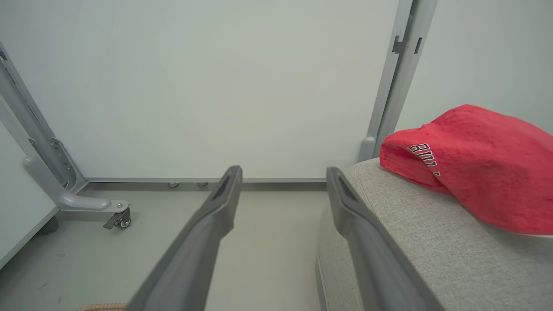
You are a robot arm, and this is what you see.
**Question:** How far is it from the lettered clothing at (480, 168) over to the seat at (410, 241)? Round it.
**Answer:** Approx. 10 cm.

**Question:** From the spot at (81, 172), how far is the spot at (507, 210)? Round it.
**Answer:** Approx. 103 cm.

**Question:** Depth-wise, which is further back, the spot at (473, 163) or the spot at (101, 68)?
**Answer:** The spot at (101, 68).

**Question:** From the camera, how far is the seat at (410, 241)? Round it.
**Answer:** Approx. 23 cm.

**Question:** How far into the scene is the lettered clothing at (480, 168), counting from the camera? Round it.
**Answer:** Approx. 21 cm.

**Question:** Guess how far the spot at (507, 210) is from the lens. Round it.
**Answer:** Approx. 19 cm.

